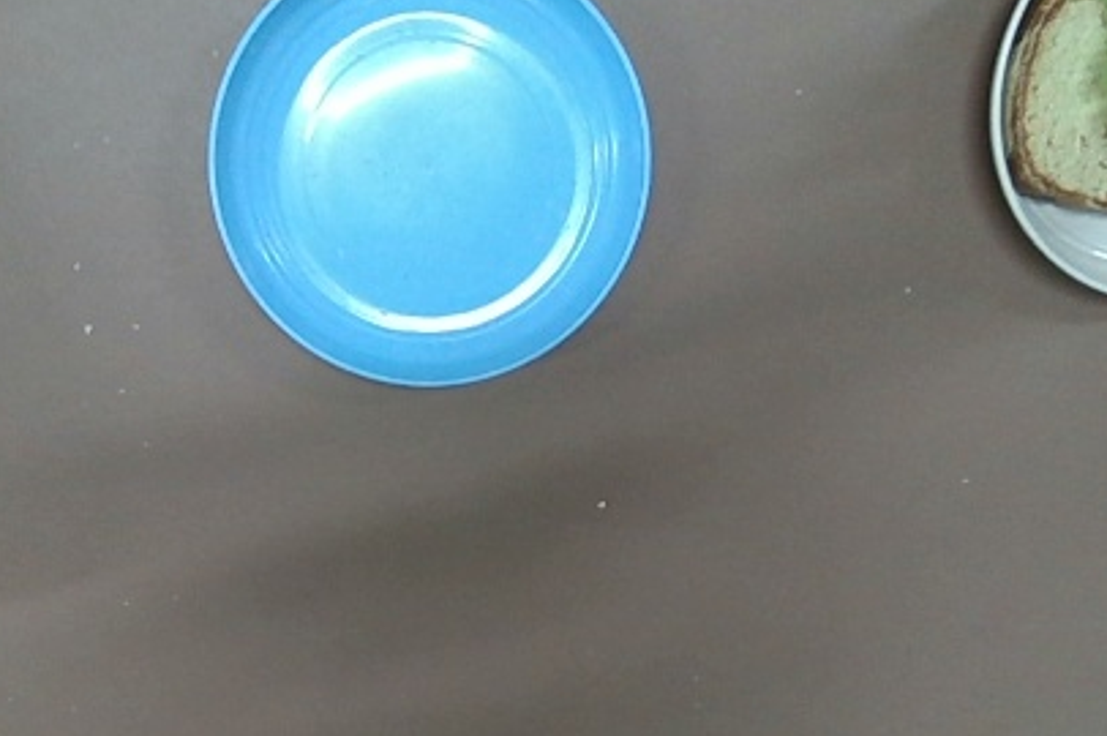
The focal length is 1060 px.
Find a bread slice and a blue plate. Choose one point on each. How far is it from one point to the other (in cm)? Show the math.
Bread slice: pixel (1075, 151), depth ≈ 48.3 cm
Blue plate: pixel (429, 156), depth ≈ 48.9 cm
Offset across the image ≈ 29.8 cm
Depth offset = 48.9 − 48.3 = 0.6 cm
Total distance = √(offset across the image² + depth offset²) = √(29.8² + 0.6²) = 29.8 cm
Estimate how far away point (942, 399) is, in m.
0.537
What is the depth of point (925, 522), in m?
0.554
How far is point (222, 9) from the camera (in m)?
0.475
